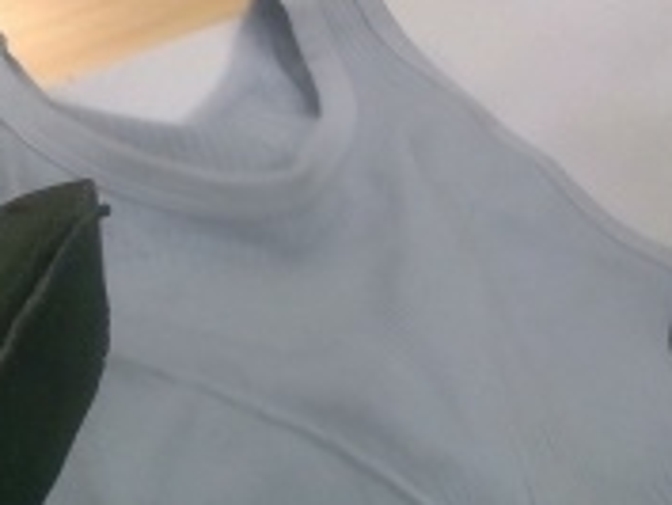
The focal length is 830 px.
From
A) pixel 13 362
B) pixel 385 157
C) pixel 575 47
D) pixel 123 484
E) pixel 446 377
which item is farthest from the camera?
pixel 575 47

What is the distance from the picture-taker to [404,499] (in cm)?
24.7

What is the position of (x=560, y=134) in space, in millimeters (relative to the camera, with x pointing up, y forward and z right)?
(52, 358, 97)

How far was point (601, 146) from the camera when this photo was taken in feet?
1.18

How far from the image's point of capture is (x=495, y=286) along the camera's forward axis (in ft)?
0.99

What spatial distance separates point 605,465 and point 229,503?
0.12 meters

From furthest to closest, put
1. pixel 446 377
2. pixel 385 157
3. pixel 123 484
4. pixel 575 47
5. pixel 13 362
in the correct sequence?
pixel 575 47 > pixel 385 157 > pixel 446 377 > pixel 123 484 > pixel 13 362

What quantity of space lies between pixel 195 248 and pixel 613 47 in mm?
243

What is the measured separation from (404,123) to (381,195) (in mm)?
42

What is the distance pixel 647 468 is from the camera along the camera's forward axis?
27.1 centimetres

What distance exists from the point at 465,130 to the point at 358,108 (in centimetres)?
4.6

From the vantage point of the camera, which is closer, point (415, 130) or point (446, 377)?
point (446, 377)

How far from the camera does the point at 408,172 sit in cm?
32.4

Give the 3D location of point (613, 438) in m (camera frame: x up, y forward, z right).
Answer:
(-0.060, 0.275, 0.089)

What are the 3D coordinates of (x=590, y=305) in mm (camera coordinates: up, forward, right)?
(-19, 305, 92)

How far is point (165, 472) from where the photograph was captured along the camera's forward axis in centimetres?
23.6

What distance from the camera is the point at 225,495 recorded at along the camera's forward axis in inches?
9.30

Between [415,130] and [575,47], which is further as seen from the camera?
[575,47]

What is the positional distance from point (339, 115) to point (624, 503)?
0.17 metres

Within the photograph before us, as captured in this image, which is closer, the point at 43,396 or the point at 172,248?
the point at 43,396

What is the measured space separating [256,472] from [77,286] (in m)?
0.17

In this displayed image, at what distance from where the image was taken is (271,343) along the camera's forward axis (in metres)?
0.27

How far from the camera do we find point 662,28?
424 millimetres
